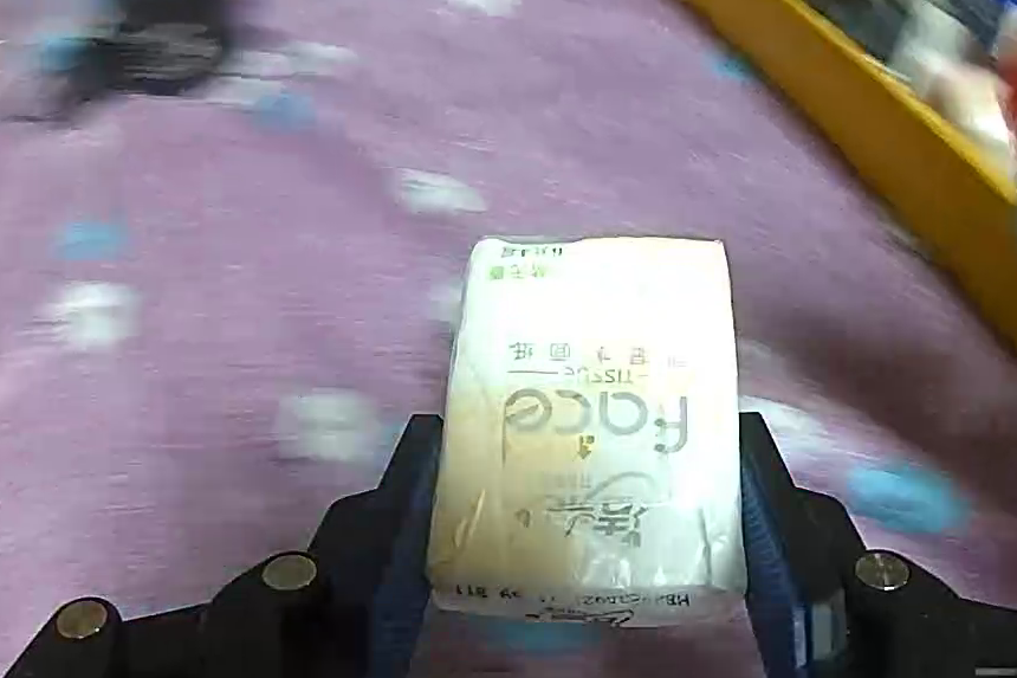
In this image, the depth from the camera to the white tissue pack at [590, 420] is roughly 0.11 m.
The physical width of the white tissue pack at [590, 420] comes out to 0.04 m.
